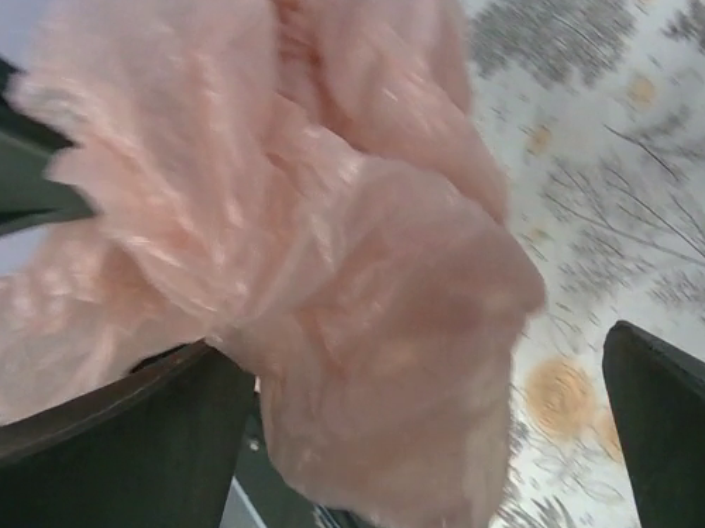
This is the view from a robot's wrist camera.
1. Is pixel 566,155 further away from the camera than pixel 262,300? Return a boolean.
True
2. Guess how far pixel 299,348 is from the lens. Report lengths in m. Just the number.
0.114
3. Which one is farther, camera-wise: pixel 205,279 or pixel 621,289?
pixel 621,289
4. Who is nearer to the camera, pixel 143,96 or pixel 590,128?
pixel 143,96
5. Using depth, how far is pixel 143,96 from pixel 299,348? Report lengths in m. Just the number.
0.055
